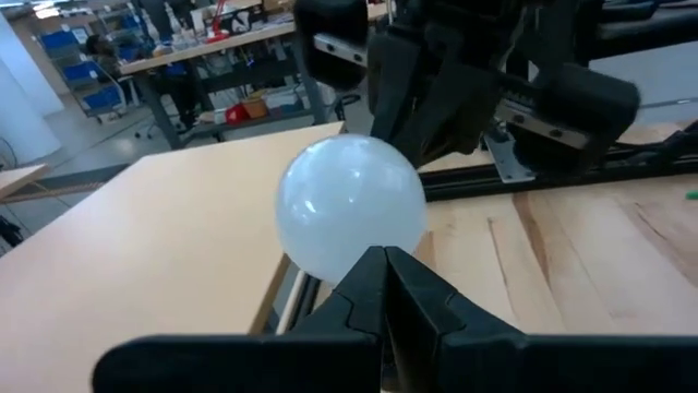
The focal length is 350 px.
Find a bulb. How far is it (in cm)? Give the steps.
Position in the image: (350, 197)
Edge pixels: (278, 233), (417, 174)
Apparent size = √((417 - 278)² + (233 - 174)²) = 151 px
Real size ≈ 6.3 cm
Depth = focal length × real size / apparent size = 350 × 6.3 / 151 = 14.6 cm
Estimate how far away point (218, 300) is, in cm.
50.9
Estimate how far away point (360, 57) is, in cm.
21.8
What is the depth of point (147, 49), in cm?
232.6
